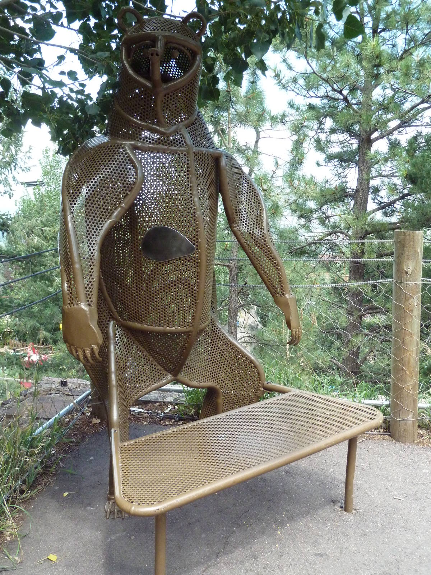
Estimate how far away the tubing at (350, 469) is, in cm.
247.2
